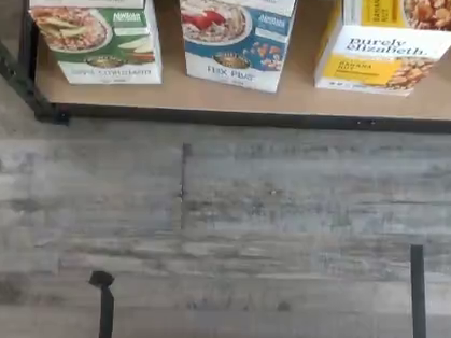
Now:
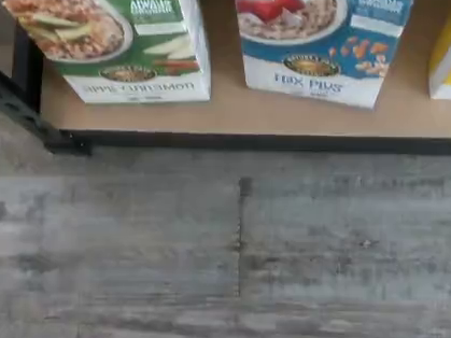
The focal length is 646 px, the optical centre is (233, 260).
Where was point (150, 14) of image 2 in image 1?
[125, 21]
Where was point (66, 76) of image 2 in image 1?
[60, 62]
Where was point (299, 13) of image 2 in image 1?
[223, 25]
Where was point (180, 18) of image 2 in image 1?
[145, 25]
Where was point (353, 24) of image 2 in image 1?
[257, 33]
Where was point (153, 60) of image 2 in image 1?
[124, 53]
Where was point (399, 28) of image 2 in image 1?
[286, 37]
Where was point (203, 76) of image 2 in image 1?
[157, 66]
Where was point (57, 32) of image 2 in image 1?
[61, 31]
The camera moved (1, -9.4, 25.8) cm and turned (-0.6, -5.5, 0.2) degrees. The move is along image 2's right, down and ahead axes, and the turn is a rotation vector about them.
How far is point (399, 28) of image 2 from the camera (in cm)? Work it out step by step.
In image 1: (286, 37)
Lens distortion: small
With the camera's turn undone = (286, 37) rotated by (0.6, 5.5, -0.2) degrees = (349, 26)
Shift in x = 349 - 399 = -50 px
Pixels from centre = 349 - 233 = 116 px
Depth = (focal length · move right - pixels from centre · move ahead) / shift = (646 · 1 - 116 · 25.8) / (-50) = (646 - 2992.8) / (-50) = -2346.8 / (-50) = 46.9 cm
